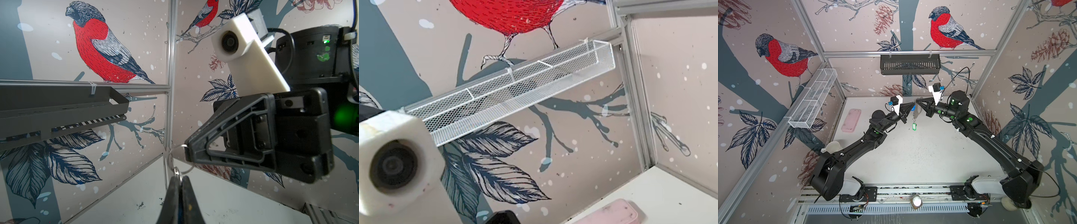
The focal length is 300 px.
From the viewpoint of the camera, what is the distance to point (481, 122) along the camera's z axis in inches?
25.16

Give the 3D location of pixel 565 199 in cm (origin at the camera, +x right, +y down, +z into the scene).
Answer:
(7.6, 22.8, 82.1)

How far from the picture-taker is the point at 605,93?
0.805 metres

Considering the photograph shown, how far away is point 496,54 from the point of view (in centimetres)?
70.4

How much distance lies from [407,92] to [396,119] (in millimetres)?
559

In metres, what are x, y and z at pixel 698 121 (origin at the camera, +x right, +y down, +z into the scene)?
(0.372, 0.018, 0.650)

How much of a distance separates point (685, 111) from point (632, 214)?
264 millimetres

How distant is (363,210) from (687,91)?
67.3 cm

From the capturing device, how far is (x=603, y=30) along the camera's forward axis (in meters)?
0.770

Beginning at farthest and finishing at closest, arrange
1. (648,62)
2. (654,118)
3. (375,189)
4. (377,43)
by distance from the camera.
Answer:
(654,118) > (648,62) > (377,43) > (375,189)

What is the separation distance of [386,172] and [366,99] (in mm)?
568

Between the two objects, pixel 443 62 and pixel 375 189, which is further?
pixel 443 62

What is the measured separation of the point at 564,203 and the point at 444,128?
0.371m

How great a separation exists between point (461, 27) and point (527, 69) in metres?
0.143

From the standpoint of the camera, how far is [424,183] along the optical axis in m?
0.142

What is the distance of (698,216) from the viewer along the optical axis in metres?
0.591

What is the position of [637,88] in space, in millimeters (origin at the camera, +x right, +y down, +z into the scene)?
(272, -59, 806)

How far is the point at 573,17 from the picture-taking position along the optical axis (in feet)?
2.436

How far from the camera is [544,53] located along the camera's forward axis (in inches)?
28.94

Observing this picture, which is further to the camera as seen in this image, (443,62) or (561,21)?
(561,21)

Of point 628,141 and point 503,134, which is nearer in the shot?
point 503,134

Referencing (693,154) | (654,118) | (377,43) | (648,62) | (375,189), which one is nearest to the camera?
(375,189)

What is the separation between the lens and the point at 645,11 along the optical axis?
2.120ft
